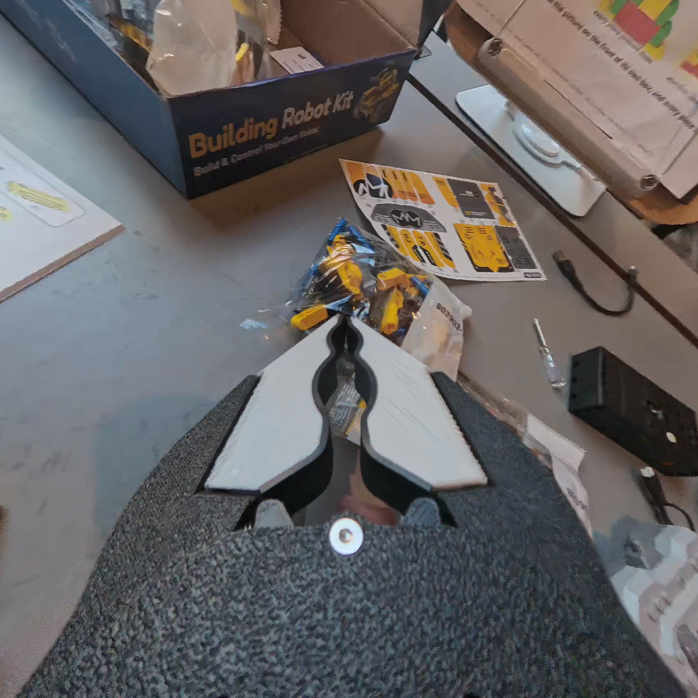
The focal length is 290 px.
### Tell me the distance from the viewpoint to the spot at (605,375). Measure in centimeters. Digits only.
22.2

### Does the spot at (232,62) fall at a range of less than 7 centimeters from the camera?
nope

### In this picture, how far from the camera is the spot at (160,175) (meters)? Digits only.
0.187

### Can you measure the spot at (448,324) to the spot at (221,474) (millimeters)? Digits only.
159

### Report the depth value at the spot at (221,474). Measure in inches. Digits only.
2.6

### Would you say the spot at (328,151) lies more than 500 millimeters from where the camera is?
nope

